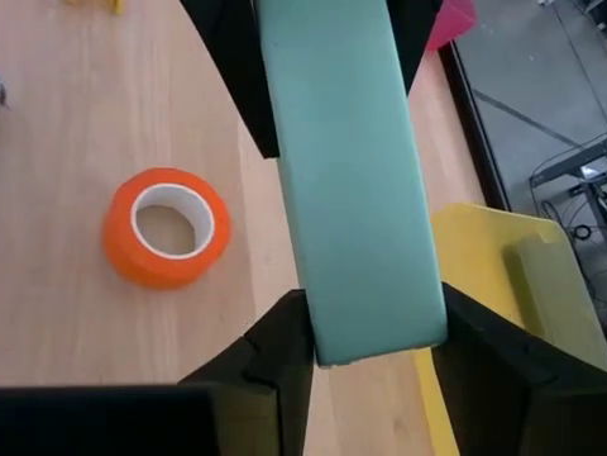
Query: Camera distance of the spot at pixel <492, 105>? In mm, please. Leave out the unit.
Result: 2651
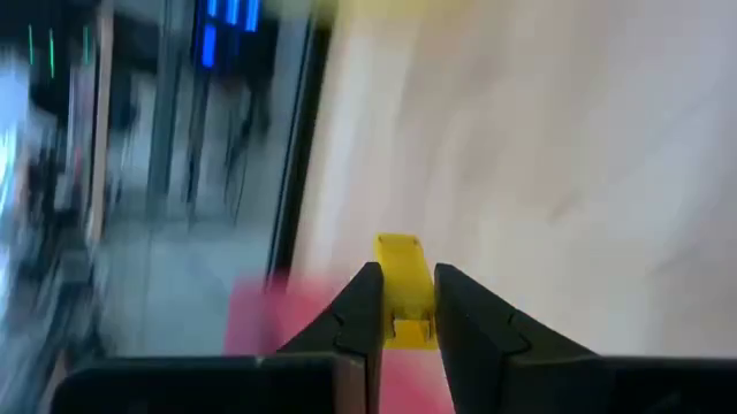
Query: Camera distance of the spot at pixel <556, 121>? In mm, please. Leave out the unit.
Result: 199
